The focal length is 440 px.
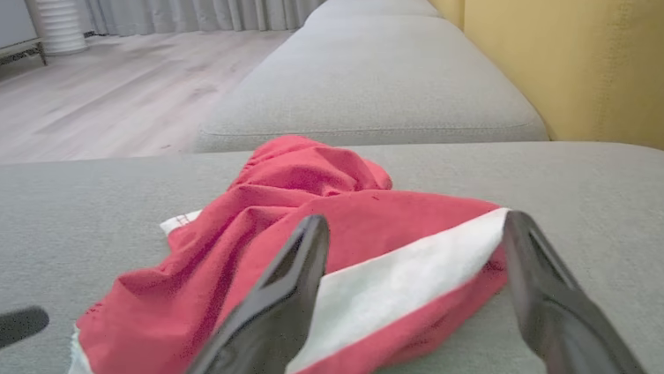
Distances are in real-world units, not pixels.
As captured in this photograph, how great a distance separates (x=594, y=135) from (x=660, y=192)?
0.268m

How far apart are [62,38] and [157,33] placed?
31.39 inches

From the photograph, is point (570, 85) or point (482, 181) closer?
point (482, 181)

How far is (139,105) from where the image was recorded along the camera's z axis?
202.5 centimetres

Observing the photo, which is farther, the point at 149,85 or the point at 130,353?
the point at 149,85

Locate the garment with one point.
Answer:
[267, 254]

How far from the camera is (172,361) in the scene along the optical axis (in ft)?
0.632

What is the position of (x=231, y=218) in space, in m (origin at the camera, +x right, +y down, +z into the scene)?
(-0.051, 0.016, 0.238)

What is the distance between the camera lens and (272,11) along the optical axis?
143.56 inches

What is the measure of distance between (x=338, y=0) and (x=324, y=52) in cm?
137.1

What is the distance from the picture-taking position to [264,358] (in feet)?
0.257

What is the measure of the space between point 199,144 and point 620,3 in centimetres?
61.3

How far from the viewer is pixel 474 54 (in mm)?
962

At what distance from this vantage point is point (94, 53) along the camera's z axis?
10.359ft

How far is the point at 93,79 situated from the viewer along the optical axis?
2483mm

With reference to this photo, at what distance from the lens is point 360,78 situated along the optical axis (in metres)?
0.757

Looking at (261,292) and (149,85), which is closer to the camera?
(261,292)

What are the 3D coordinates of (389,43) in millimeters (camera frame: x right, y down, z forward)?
(132, -331, 999)
